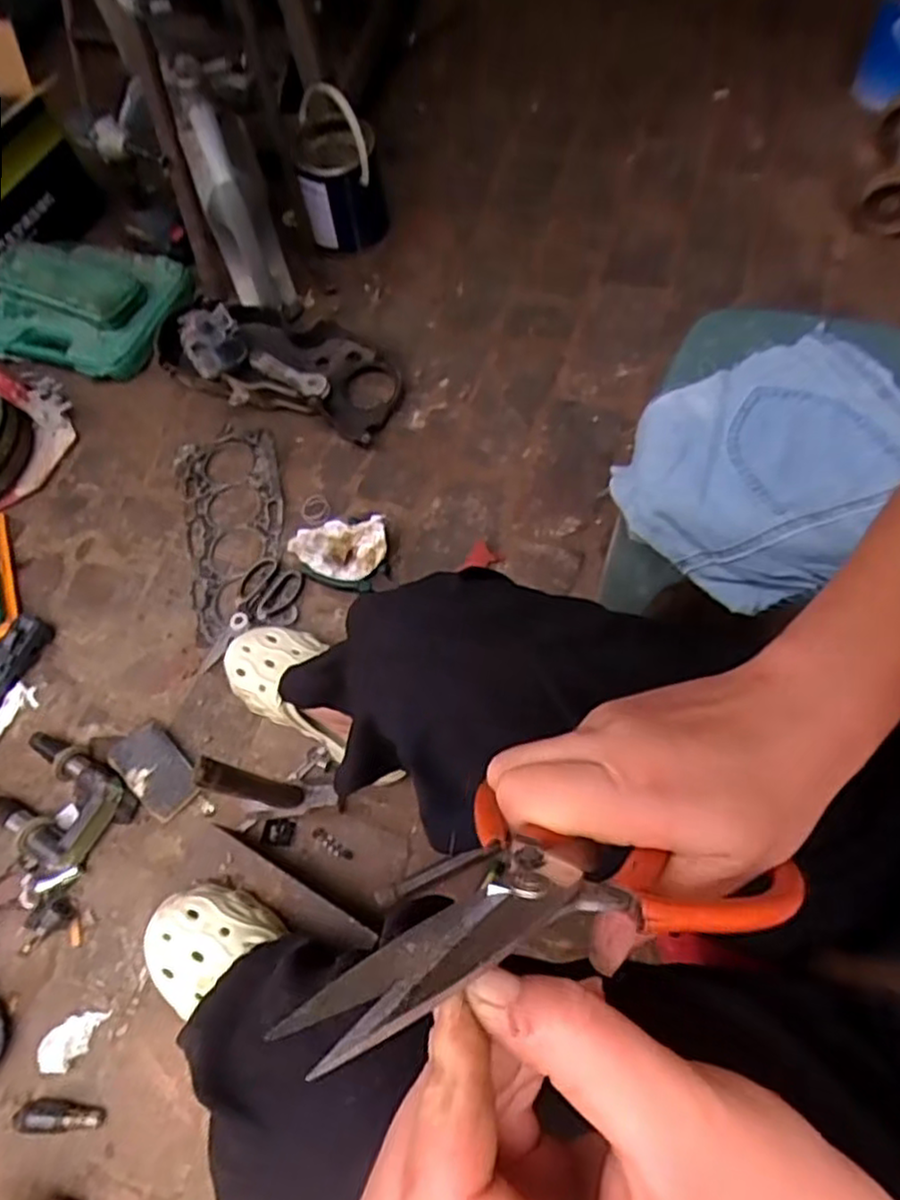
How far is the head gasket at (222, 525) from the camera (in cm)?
97.9
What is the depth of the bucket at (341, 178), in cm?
111.1
